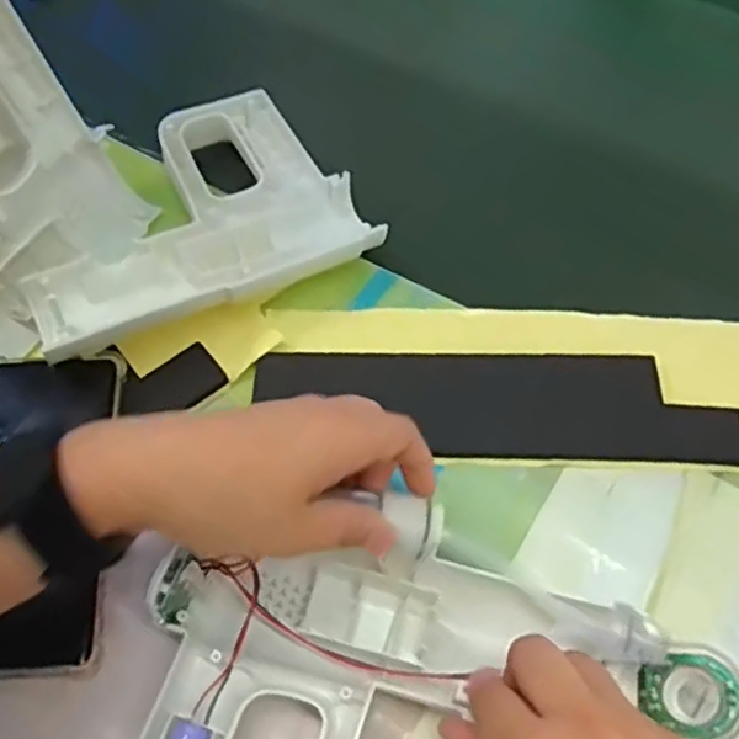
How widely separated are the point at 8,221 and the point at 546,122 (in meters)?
0.52

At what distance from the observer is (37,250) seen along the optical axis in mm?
430

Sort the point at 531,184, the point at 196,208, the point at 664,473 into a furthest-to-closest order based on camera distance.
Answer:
the point at 531,184
the point at 196,208
the point at 664,473

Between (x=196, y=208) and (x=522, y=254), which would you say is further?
(x=522, y=254)

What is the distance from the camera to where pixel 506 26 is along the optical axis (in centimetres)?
72.6

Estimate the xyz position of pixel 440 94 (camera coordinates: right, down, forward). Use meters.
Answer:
(0.068, -0.270, 0.759)

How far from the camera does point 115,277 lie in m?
0.44

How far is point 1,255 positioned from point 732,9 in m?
0.63

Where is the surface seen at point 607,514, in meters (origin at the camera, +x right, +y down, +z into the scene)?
(0.118, 0.072, 0.387)

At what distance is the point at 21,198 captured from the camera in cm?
41.8

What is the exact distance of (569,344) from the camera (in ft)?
1.41

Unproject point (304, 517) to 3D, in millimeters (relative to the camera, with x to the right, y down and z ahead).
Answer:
(-25, 57, 290)

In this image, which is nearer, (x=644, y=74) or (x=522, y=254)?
(x=644, y=74)

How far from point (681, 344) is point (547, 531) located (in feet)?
0.44

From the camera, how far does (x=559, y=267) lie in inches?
31.24

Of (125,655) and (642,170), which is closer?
(125,655)

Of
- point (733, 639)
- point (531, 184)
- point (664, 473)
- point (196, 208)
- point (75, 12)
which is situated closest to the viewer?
point (733, 639)

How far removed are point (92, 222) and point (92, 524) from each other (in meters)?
0.25

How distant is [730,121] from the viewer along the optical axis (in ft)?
2.34

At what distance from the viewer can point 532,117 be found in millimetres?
751

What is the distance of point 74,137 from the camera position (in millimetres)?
437

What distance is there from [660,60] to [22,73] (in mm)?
555

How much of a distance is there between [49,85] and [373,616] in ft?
1.10
